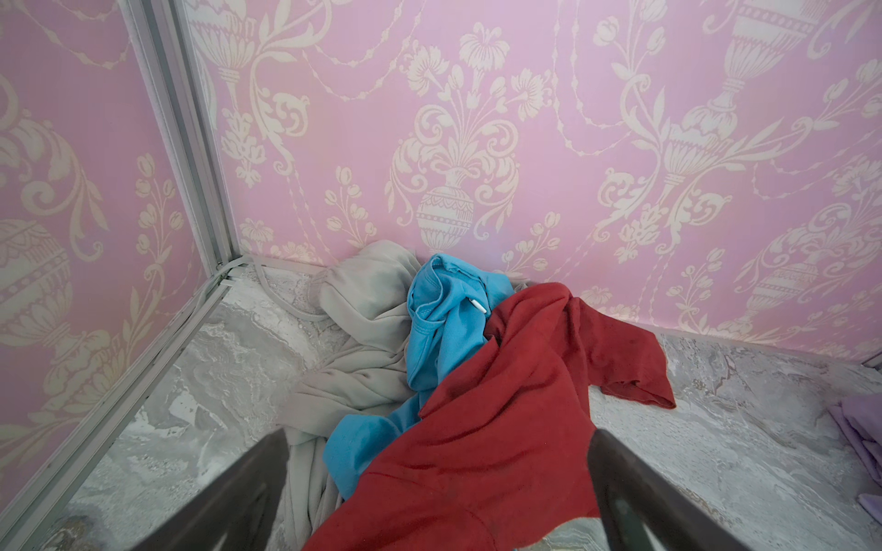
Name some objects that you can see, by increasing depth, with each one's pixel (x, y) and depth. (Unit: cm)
- red cloth: [495, 459]; 24.9 cm
- blue garment: [450, 301]; 32.2 cm
- beige cloth: [365, 294]; 37.1 cm

